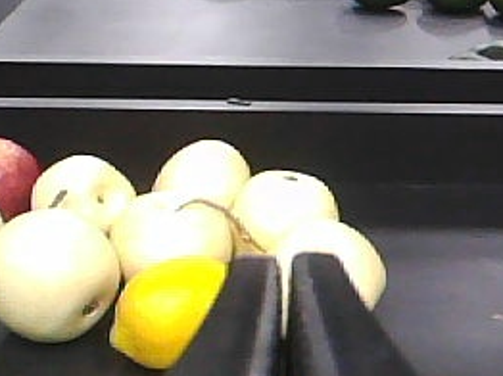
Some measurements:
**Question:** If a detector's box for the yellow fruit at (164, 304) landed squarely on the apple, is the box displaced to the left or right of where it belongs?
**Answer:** left

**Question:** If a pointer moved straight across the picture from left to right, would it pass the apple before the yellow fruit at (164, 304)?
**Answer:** yes

